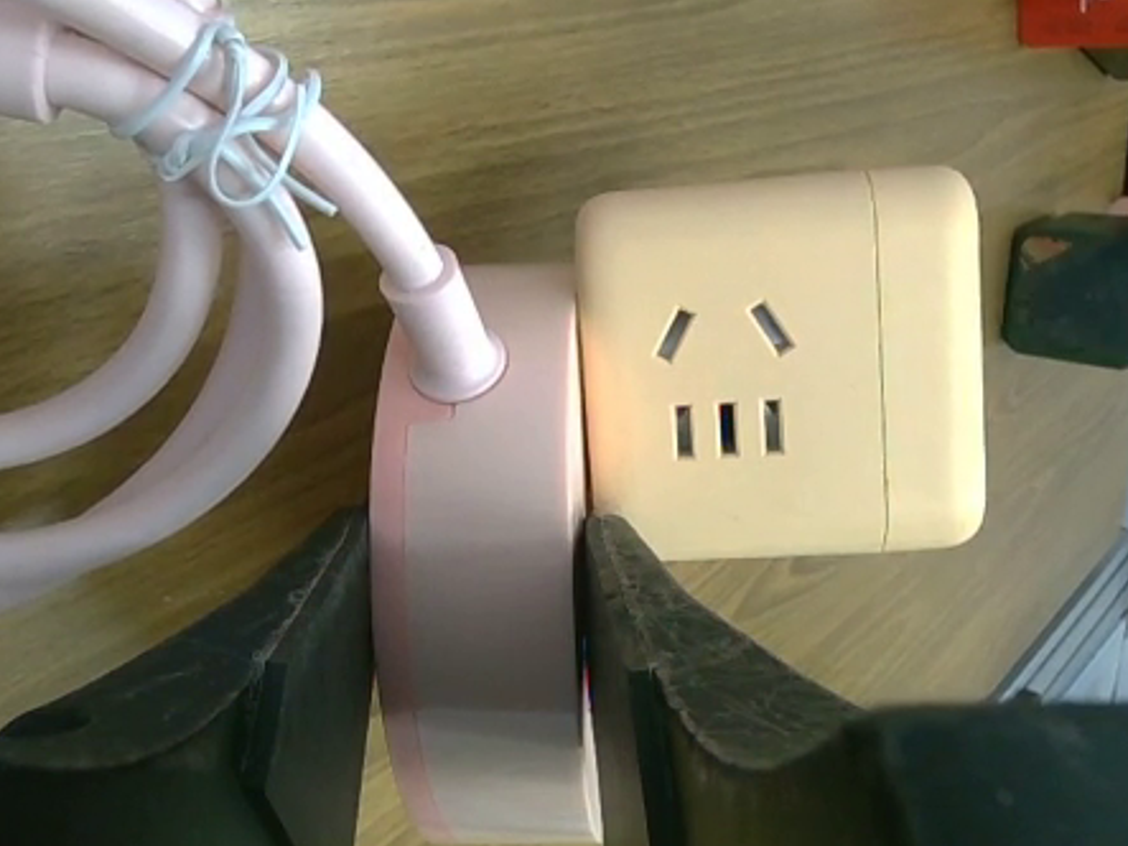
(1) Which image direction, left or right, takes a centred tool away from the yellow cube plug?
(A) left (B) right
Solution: A
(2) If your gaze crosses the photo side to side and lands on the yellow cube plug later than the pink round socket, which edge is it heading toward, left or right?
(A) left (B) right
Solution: B
